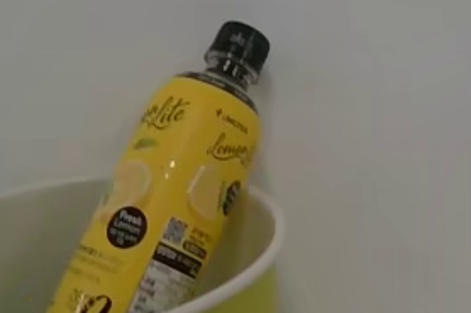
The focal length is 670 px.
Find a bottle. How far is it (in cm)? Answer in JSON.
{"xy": [173, 192], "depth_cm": 32.2}
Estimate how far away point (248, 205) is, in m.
0.357
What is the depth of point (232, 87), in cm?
33.7
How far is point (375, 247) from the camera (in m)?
0.423
